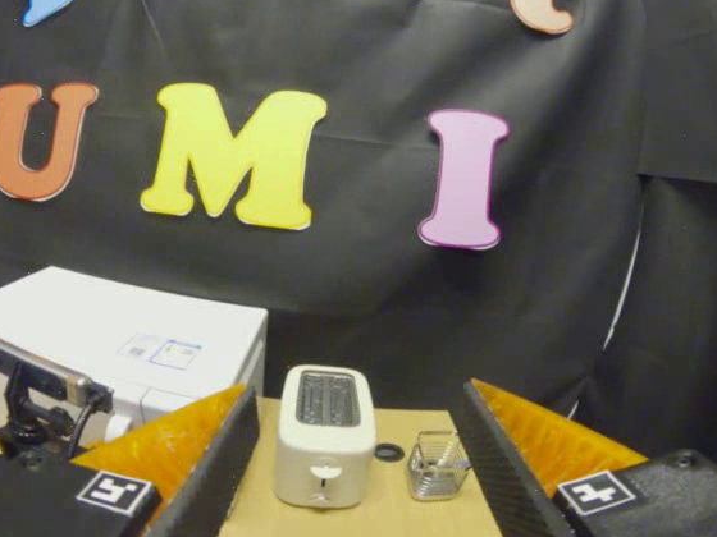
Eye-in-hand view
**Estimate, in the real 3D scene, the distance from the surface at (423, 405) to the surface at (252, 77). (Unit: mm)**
896 millimetres

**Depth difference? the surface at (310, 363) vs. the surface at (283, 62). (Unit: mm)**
142 millimetres

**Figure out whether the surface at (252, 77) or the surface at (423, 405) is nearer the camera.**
the surface at (252, 77)

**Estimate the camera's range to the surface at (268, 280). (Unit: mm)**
813 millimetres

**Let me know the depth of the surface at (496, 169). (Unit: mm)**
781 millimetres

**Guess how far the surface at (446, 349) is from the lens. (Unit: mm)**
869 millimetres

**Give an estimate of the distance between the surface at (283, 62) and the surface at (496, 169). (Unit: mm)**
499 millimetres

